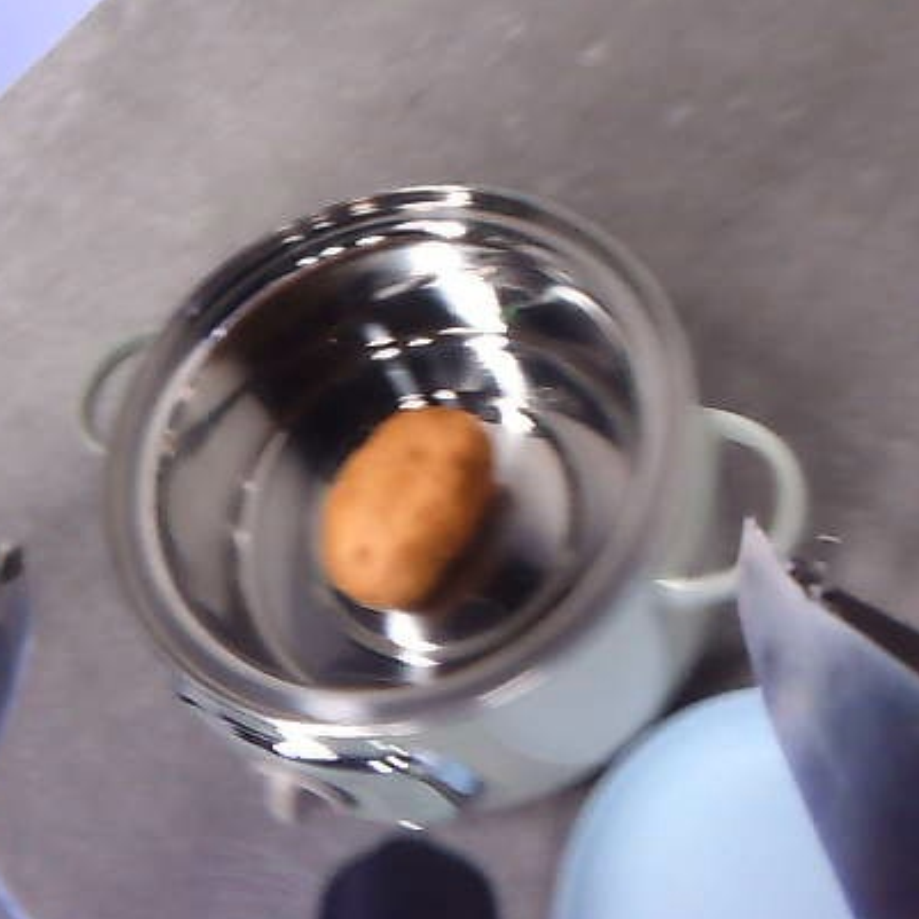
Would it be false to say the steamer is to the left of the potato from the camera's view?
=> no
If things can only be pushed rightward in the camera's view, which of the steamer or the potato should be pushed to widen the gap between them?
=> the potato
